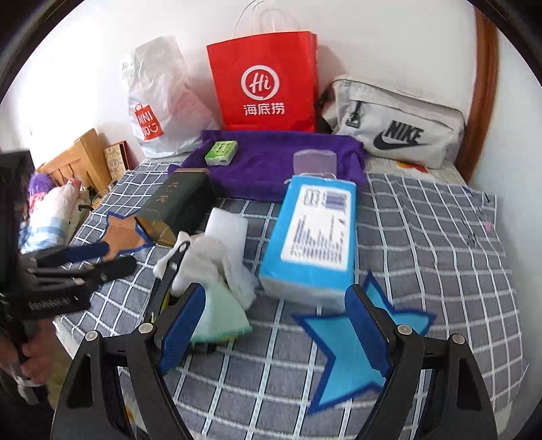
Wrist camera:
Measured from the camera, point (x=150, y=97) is 33.7 cm away.
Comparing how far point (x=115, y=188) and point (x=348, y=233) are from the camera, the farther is point (x=115, y=188).
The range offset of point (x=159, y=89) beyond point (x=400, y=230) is 6.2 cm.
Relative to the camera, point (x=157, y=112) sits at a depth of 36.4 cm.
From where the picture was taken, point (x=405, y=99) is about 31.6 cm away.
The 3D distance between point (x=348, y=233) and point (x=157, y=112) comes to 46.6 cm.
